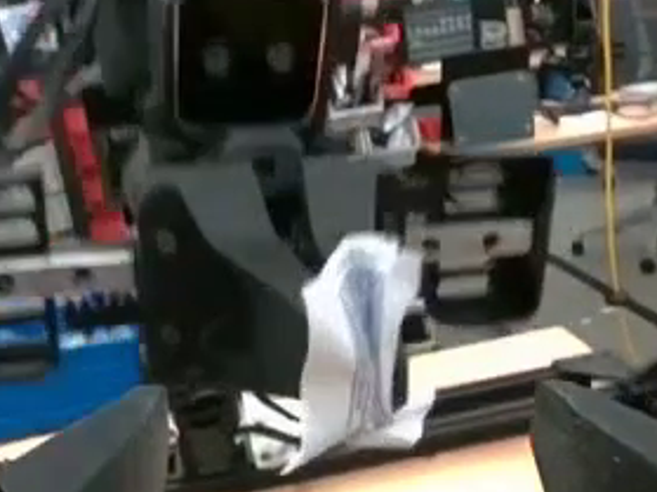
How far are the spot at (342, 231) and the spot at (248, 137) from each other?
A: 15 cm B: 5 cm C: 9 cm
Answer: B
How far are the spot at (8, 486) and the spot at (337, 420) from each other?
A: 8 cm B: 15 cm C: 2 cm D: 5 cm
Answer: A
How far are the spot at (375, 90) and the spot at (295, 488) from each other?
A: 49 cm B: 172 cm C: 26 cm D: 91 cm
Answer: B
Which is nearer to us in this shot, the spot at (8, 486) or the spot at (375, 90)?
A: the spot at (8, 486) B: the spot at (375, 90)
Answer: A
I'd like the distance from the camera to the spot at (189, 144).
A: 12 cm B: 22 cm
Answer: B
What distance separates the spot at (295, 488) from the camera?
A: 6 cm B: 29 cm C: 14 cm D: 61 cm
Answer: D
Tell me the distance from the camera to the spot at (337, 420).
A: 7 cm B: 14 cm C: 31 cm
Answer: B
